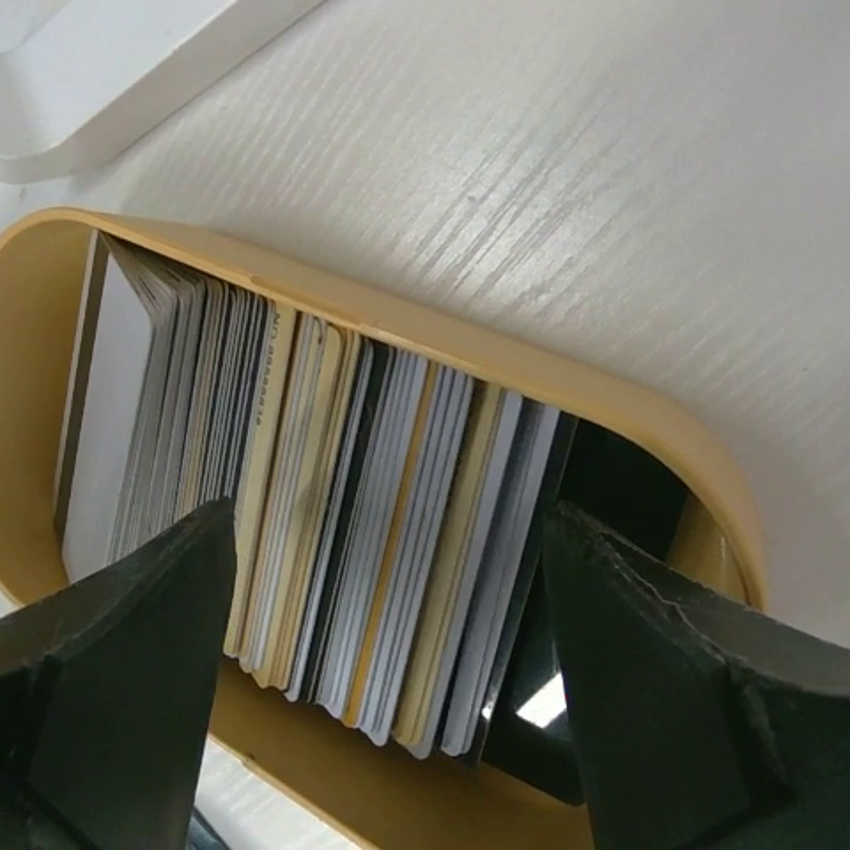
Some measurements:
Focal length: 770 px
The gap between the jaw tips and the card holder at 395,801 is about 0.064 m.
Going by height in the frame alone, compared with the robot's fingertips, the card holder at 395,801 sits lower.
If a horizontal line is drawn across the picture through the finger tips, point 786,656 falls below it.
